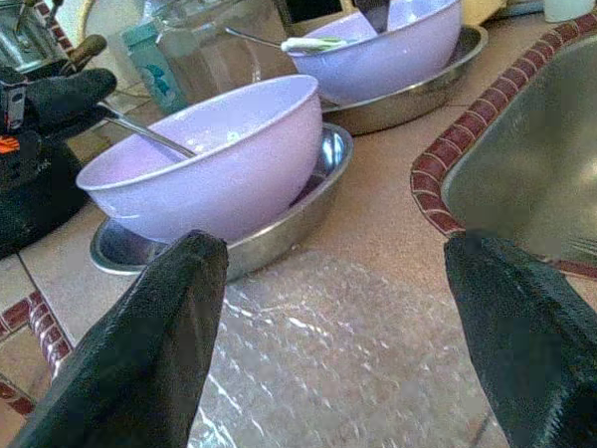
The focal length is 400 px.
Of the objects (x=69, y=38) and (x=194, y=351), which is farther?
(x=69, y=38)

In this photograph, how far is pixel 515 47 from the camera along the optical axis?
348 mm

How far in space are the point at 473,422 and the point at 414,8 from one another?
35.1 cm

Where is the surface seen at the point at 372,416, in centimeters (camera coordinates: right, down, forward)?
(2.3, 6.0, 12.4)

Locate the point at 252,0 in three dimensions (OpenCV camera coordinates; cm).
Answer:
(-4.7, -22.6, 39.9)

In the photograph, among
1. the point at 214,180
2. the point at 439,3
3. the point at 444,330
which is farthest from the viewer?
the point at 439,3

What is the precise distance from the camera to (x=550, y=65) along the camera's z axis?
329 millimetres

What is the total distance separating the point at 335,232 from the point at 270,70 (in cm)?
28.2

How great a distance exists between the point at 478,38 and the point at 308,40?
5.26 inches

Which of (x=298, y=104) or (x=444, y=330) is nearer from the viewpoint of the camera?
(x=444, y=330)

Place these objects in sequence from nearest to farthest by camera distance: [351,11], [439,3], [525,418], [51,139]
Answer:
[525,418], [51,139], [439,3], [351,11]

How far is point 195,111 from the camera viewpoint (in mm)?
289

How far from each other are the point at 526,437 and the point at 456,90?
281 millimetres

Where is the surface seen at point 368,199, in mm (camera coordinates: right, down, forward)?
(40, -14, 227)

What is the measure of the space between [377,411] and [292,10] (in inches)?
18.62

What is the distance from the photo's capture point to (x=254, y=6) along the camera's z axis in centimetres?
40.2

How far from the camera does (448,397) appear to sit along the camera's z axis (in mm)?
120

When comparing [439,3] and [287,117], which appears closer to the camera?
[287,117]

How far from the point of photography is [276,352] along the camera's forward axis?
0.524 feet

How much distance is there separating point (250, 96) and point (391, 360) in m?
0.211

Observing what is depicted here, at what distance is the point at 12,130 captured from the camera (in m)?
0.217

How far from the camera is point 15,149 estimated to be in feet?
0.733

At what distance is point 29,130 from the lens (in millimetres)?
230
